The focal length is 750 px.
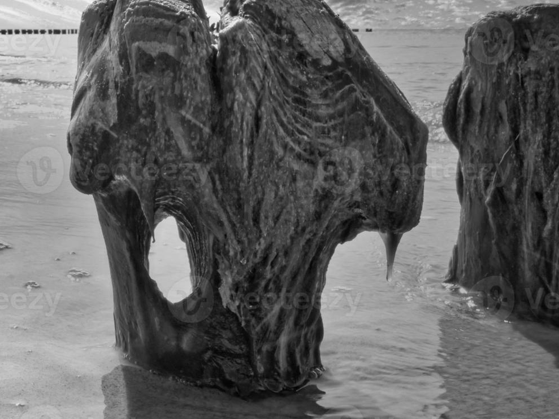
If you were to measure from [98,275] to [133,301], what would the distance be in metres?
1.13

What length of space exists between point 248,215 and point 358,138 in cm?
47

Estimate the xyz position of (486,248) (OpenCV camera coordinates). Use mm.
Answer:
(1118, 208, 4117)

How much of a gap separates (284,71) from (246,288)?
76 centimetres

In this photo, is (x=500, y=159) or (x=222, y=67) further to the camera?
(x=500, y=159)

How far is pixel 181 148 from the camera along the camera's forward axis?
242 cm

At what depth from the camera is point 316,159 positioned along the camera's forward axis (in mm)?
2568

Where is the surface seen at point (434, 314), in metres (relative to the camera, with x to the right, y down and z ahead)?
(0.78, 0.53, 3.86)

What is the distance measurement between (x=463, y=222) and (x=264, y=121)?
2.14 metres

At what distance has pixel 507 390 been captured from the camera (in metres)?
3.02

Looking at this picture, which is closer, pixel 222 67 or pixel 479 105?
pixel 222 67

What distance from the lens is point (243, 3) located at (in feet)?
8.89

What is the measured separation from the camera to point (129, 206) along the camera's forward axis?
105 inches

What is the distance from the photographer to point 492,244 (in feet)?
13.4

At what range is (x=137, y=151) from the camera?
2.41m

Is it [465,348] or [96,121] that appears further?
[465,348]

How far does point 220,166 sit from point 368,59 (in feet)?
2.31

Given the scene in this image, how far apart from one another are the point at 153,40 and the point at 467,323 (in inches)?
88.0

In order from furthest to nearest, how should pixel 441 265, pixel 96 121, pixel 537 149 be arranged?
pixel 441 265 > pixel 537 149 > pixel 96 121

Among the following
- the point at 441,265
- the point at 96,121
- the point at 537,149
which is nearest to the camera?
the point at 96,121

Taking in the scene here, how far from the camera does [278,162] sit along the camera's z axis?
2.51 m

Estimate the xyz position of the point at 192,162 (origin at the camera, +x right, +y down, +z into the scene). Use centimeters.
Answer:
(-29, -16, 244)

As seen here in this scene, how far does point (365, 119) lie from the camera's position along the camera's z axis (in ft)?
8.56
